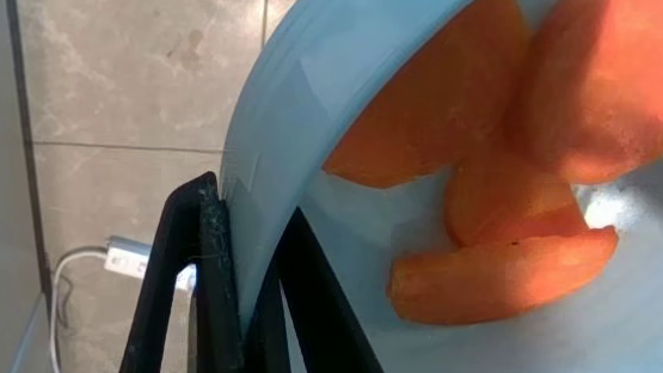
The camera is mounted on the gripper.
(1) How far is point (121, 28) from where the picture was taken, in centimeters? Tell me briefly.
Solution: 114.3 centimetres.
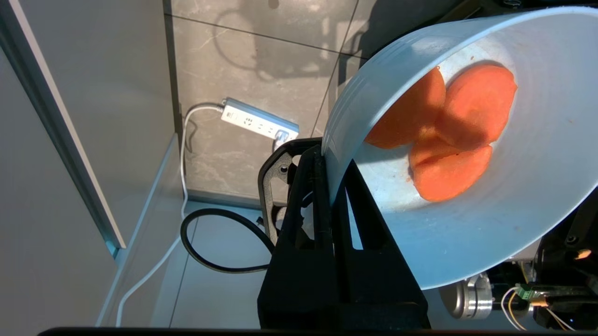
(2) How far is the white power strip near (259, 124) from where the picture was taken, in centimeters? Tell me briefly.
Solution: 81.1 centimetres.
